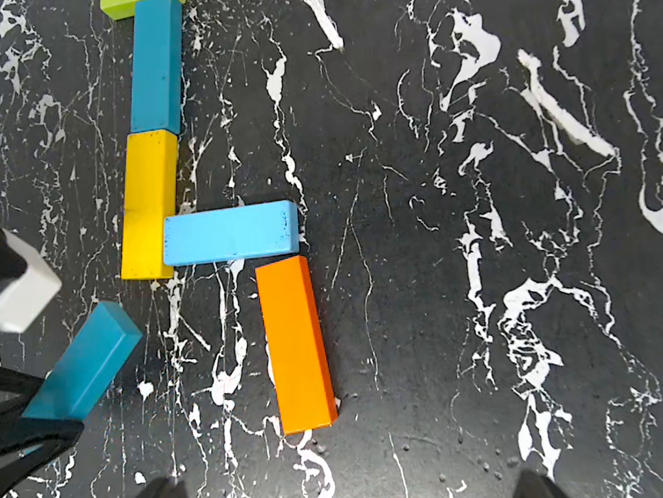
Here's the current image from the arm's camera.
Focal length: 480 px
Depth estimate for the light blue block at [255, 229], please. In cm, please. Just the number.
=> 28.4
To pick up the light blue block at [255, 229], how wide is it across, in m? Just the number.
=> 0.029
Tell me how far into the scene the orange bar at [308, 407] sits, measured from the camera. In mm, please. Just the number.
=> 262
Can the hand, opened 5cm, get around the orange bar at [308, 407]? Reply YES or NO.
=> YES
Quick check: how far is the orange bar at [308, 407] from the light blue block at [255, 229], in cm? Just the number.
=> 9.9
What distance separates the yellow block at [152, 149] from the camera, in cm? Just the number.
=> 31.3
